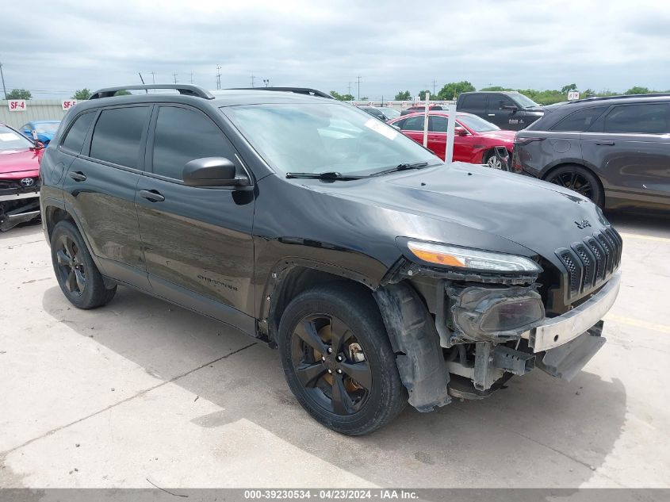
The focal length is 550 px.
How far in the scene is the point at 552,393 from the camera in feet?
11.3

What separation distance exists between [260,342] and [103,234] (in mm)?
1725

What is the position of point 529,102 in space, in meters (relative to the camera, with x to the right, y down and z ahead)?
(6.08, -4.64, 17.31)

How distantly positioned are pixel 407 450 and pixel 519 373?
0.77m

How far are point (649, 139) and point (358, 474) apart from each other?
6621mm

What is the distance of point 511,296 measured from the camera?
244 cm

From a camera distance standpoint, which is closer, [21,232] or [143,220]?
[143,220]

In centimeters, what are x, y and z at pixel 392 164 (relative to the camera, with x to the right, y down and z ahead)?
(38, -58, 371)

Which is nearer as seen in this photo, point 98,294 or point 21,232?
point 98,294

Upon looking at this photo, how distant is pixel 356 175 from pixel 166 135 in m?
1.40

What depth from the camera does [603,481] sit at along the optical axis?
2648 millimetres

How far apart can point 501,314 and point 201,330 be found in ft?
9.03

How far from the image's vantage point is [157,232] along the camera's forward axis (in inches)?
148

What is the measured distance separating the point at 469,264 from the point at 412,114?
37.2ft

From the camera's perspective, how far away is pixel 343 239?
271 centimetres

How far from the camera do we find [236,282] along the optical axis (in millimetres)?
3314

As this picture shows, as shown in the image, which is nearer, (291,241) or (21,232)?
(291,241)

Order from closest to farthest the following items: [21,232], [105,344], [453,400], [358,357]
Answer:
1. [358,357]
2. [453,400]
3. [105,344]
4. [21,232]

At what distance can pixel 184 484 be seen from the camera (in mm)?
2674

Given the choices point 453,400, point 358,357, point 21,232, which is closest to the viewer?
point 358,357

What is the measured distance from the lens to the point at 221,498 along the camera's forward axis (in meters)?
2.58

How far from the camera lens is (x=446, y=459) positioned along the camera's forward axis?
9.29 feet

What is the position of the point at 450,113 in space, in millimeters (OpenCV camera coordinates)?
(1820, -2169, 8703)
